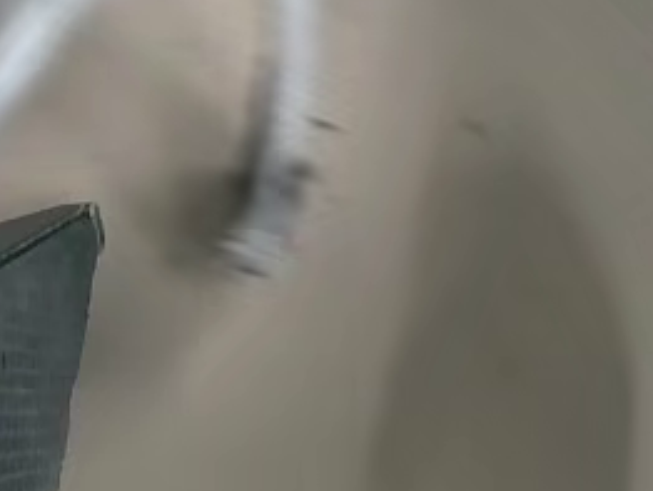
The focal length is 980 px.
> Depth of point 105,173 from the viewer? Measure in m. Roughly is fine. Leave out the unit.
0.12
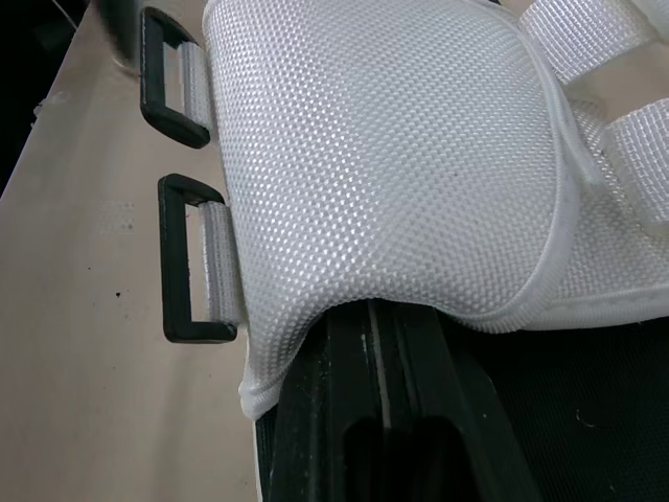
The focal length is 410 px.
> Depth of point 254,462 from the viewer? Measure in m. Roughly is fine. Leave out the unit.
0.10
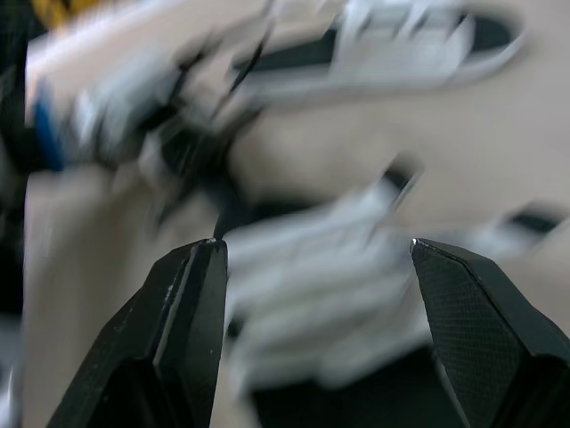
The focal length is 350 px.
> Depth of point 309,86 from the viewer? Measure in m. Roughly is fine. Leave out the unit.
0.32
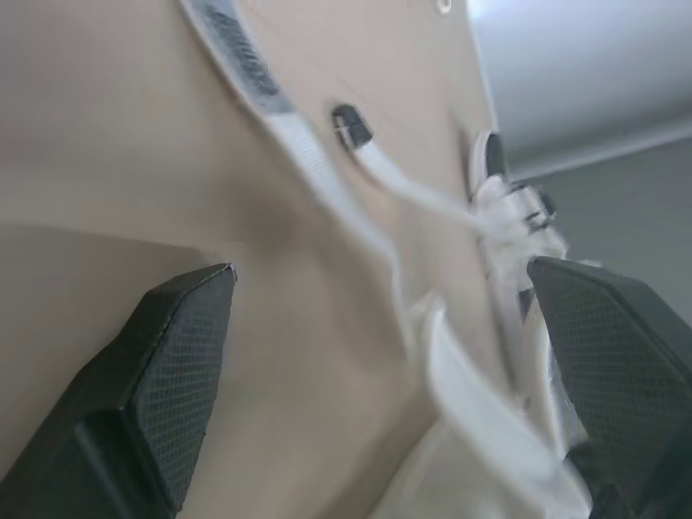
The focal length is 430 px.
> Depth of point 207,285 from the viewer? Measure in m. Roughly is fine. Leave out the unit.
0.08
